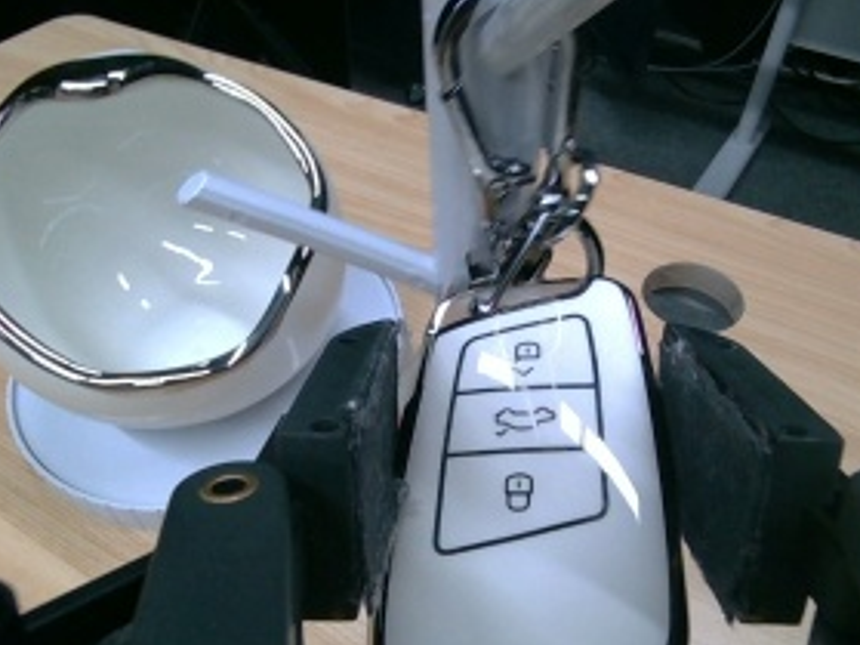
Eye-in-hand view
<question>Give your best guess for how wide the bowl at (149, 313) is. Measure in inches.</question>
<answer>about 5.2 in</answer>
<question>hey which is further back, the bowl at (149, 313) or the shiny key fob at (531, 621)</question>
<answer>the bowl</answer>
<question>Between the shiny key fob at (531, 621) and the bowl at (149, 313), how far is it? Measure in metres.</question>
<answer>about 0.250 m</answer>
